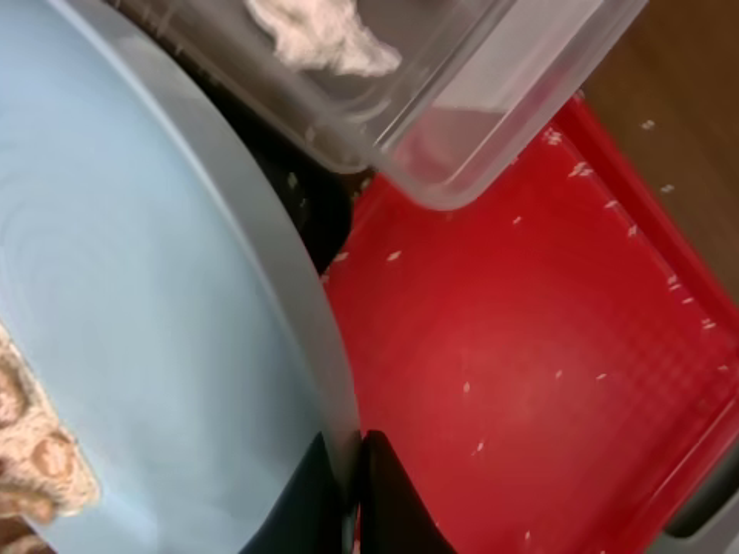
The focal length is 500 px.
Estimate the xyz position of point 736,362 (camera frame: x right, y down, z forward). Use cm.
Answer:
(31.1, 7.2, 42.7)

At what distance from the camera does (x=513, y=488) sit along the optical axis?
37.8 centimetres

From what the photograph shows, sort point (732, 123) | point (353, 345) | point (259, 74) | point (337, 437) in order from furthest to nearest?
point (732, 123), point (353, 345), point (259, 74), point (337, 437)

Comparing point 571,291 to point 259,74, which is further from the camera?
point 571,291

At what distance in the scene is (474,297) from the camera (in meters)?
0.32

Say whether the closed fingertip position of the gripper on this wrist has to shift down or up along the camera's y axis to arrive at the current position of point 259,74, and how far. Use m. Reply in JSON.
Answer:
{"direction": "up", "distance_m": 0.131}

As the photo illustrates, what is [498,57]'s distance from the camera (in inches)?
8.86

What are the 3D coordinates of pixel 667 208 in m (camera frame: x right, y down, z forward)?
(0.210, -0.048, 0.356)

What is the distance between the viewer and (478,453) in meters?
0.35

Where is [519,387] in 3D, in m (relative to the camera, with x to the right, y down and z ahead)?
(0.104, 0.077, 0.350)

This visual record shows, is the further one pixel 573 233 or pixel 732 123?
pixel 732 123

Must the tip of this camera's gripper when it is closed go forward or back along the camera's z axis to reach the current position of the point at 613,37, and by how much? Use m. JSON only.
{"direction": "forward", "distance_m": 0.089}

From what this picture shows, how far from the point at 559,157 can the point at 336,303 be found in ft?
0.54

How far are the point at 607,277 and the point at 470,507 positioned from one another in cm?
19.2

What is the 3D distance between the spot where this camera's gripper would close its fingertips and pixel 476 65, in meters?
0.21

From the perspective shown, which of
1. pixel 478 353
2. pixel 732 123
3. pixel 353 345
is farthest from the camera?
pixel 732 123

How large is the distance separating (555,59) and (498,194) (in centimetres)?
12.5

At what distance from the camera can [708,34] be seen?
0.33 meters

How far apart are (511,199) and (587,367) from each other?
14.8 cm

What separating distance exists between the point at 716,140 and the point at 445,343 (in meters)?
0.24

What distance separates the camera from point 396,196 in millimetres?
279

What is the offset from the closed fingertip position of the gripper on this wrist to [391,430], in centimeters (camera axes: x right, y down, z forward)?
(1.8, 6.4, 22.4)

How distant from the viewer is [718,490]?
0.44 m

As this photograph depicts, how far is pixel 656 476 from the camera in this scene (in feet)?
1.42

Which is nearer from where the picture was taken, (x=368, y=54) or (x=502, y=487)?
(x=368, y=54)

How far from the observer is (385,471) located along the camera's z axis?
2.89 inches

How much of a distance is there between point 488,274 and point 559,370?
0.333ft
